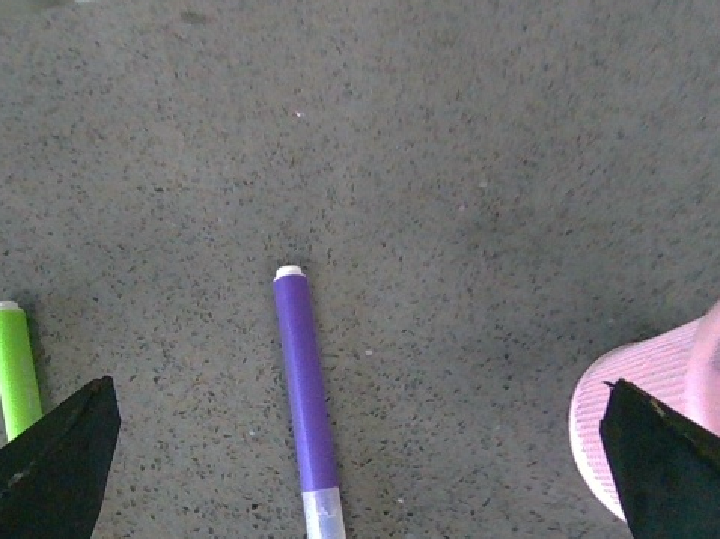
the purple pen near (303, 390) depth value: 25.8 cm
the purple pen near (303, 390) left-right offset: Left: 0.7 cm
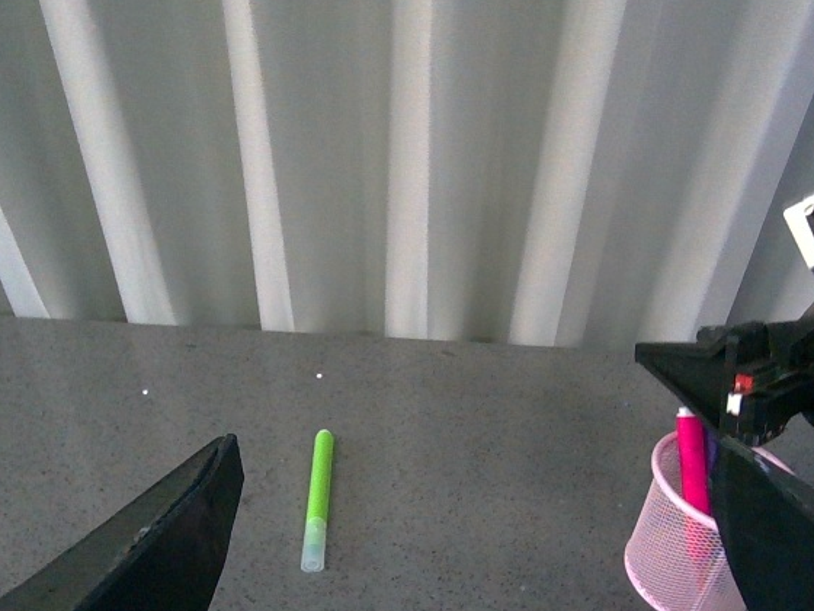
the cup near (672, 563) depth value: 36.3 cm
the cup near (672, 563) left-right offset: Right: 15.2 cm
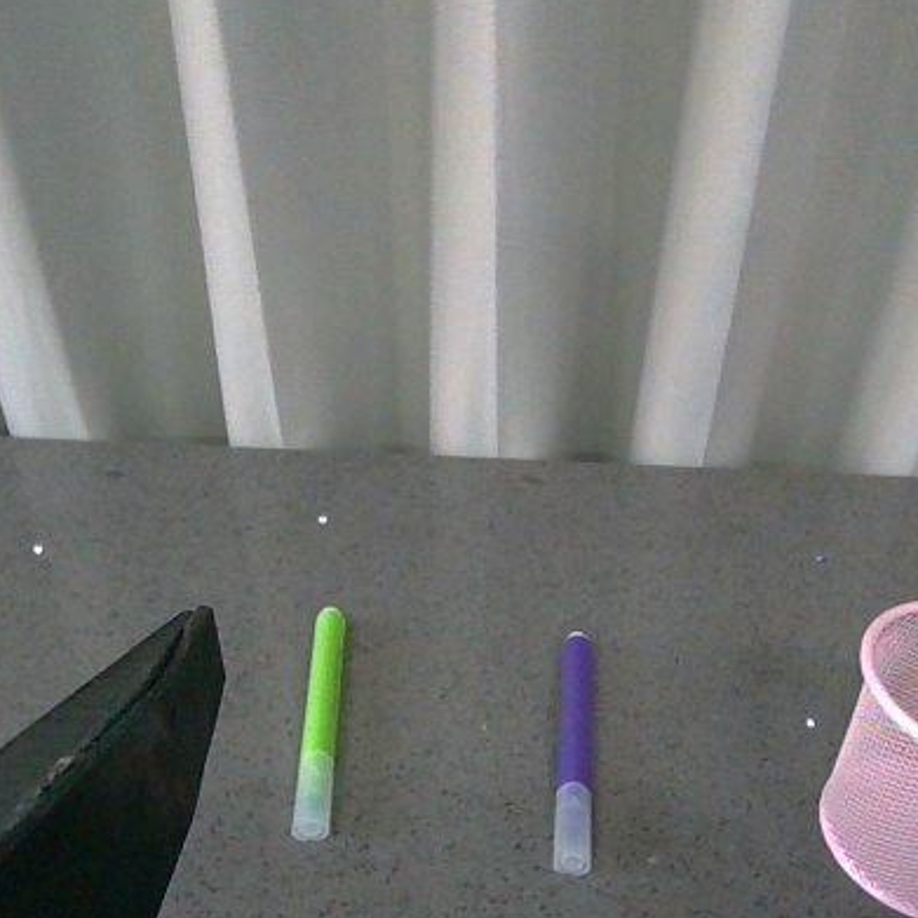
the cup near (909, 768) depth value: 34.4 cm
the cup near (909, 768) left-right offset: Right: 14.1 cm
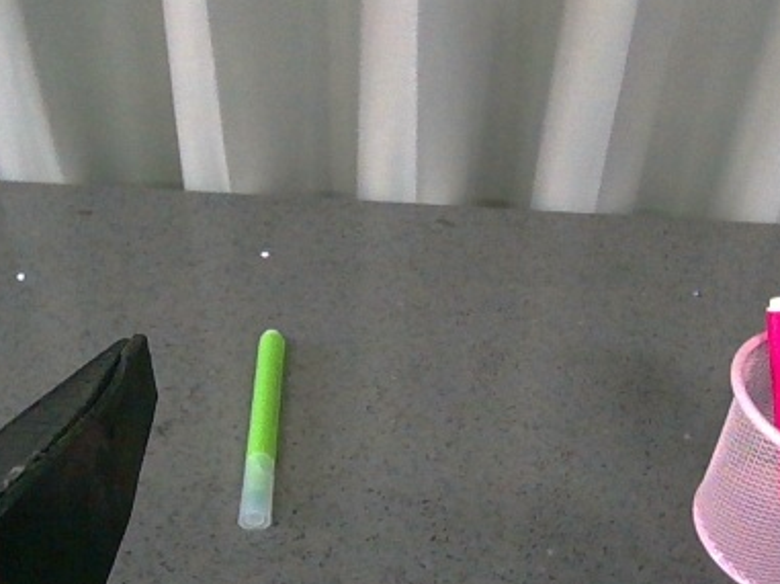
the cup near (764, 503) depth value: 35.9 cm
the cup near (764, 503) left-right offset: Right: 15.2 cm
